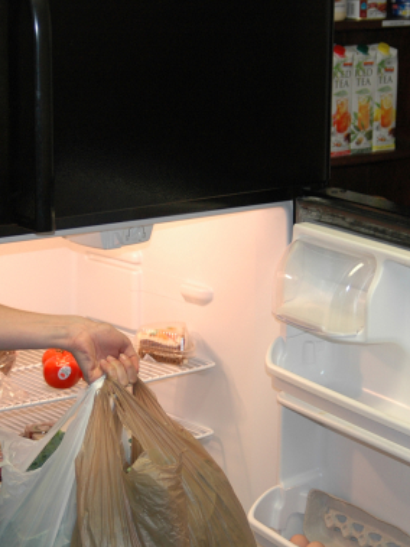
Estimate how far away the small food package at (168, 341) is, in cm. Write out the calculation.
Endpoints: (137, 344), (193, 344)
True span ≈ 11.9 cm
Span in the image = 193 - 137 = 56 px
Focal length ≈ 920 px
Depth = focal length · true span / span in the image = 920 · 11.9 / 56 = 195.5 cm
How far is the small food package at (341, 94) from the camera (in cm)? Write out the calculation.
Endpoints: (342, 46), (340, 155)
True span ≈ 29.9 cm
Span in the image = √((342 - 340)² + (155 - 46)²) = 109 px
Depth = focal length · true span / span in the image = 920 · 29.9 / 109 = 252.4 cm
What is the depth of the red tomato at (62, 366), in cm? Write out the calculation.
Endpoints: (61, 349), (61, 388)
True span ≈ 8.2 cm
Span in the image = 388 - 349 = 39 px
Depth = focal length · true span / span in the image = 920 · 8.2 / 39 = 193.4 cm
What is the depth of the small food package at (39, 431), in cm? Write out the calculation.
Endpoints: (23, 430), (52, 426)
True span ≈ 6.2 cm
Span in the image = √((52 - 23)² + (430 - 426)²) = 29 px
Depth = focal length · true span / span in the image = 920 · 6.2 / 29 = 196.7 cm
